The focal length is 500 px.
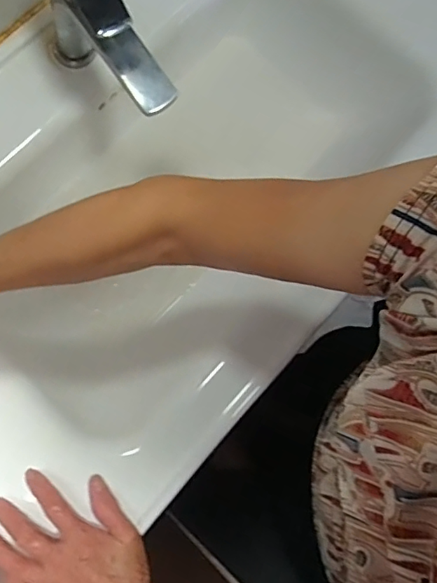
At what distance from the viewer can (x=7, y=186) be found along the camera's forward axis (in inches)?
22.14

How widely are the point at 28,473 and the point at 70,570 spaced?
87 millimetres

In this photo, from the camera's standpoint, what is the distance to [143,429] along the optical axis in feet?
1.696

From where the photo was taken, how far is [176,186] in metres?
0.359

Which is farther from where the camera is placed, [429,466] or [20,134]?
[20,134]

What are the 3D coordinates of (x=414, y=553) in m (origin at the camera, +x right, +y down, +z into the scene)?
(0.085, 0.116, 0.270)

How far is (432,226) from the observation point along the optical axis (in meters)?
0.238

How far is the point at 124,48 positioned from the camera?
0.400 meters

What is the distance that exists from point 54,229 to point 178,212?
0.094 meters

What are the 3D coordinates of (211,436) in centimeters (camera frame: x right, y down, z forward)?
(-1.2, 13.6, 51.9)

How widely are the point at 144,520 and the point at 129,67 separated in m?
0.413

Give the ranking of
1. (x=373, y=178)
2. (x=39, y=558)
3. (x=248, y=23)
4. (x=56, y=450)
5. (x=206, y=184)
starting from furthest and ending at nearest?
(x=248, y=23), (x=56, y=450), (x=39, y=558), (x=206, y=184), (x=373, y=178)

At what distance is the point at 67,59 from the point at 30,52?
0.141ft

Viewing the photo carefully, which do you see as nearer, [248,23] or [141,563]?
[141,563]

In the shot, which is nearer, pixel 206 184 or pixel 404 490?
pixel 404 490

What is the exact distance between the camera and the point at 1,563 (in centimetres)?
44.9

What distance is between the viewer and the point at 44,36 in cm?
50.2

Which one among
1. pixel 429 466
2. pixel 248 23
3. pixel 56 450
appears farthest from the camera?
pixel 248 23

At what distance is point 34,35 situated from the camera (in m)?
0.498

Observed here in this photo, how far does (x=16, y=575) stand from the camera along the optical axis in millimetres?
448

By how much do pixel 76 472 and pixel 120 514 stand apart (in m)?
0.057

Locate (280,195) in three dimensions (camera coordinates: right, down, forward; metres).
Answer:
(0.037, -0.063, 0.316)

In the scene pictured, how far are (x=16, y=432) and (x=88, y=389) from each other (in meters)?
0.085
